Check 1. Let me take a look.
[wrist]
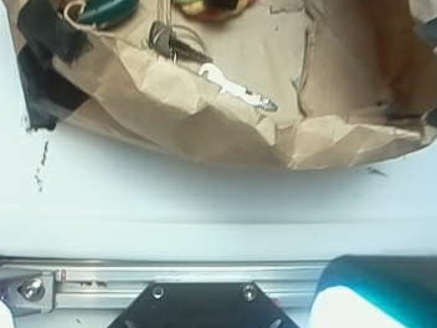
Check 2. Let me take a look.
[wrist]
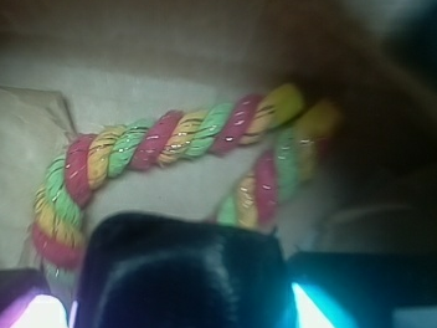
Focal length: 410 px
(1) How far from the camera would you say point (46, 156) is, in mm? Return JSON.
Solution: {"answer_mm": 146}
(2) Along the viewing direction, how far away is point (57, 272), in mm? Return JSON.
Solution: {"answer_mm": 132}
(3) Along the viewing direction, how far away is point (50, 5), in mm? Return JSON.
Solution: {"answer_mm": 131}
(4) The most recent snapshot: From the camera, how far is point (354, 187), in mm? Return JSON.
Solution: {"answer_mm": 159}
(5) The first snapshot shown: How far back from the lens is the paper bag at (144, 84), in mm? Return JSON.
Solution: {"answer_mm": 189}
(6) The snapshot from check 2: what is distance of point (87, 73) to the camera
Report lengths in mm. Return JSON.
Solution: {"answer_mm": 148}
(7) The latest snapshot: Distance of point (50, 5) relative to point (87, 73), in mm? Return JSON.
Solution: {"answer_mm": 28}
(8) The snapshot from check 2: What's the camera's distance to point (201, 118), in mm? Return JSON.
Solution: {"answer_mm": 149}
